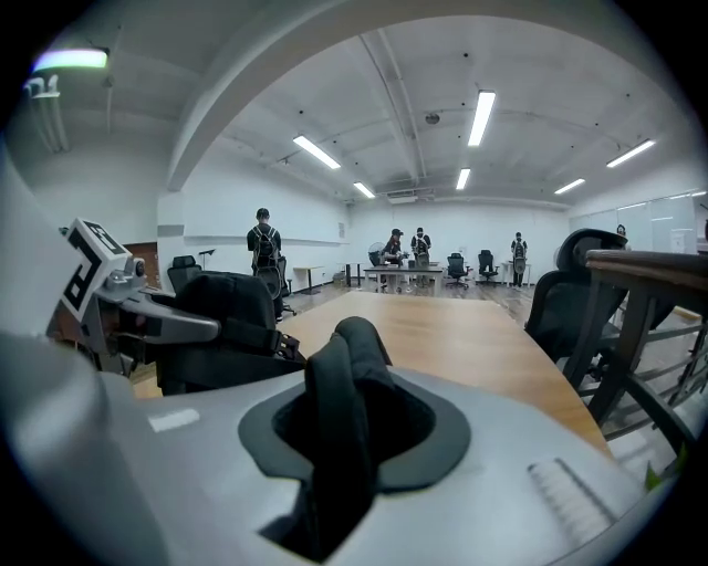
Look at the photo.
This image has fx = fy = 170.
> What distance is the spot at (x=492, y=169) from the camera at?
Estimated at 370.4 centimetres.
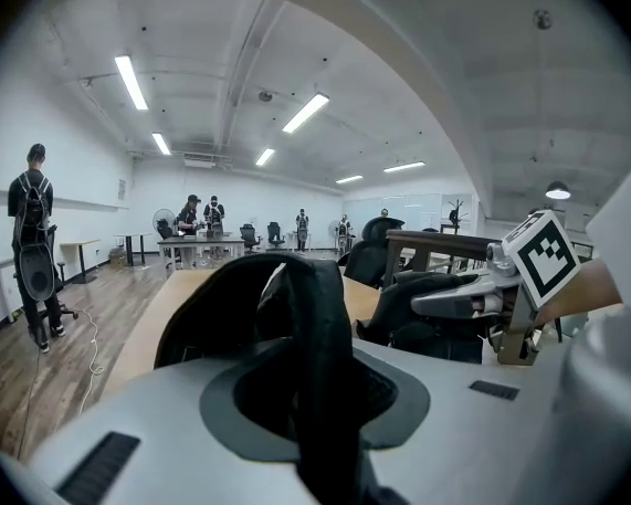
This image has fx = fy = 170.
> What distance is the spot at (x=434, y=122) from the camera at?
Estimated at 277.1 centimetres.
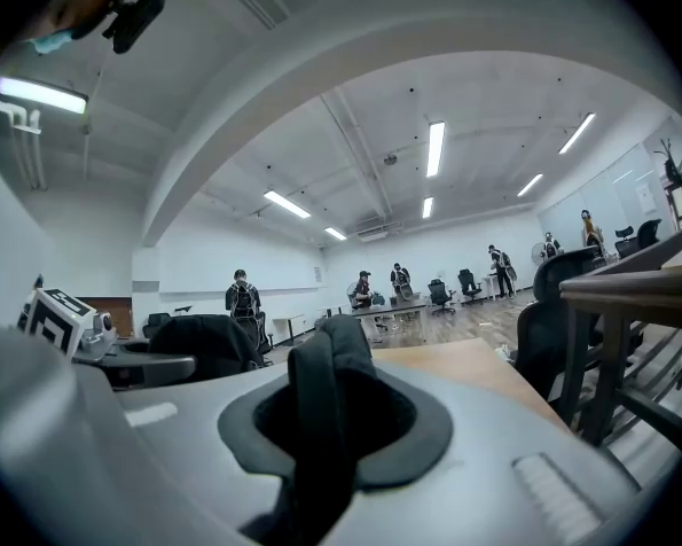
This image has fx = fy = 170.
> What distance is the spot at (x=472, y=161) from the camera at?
Estimated at 335.4 centimetres.
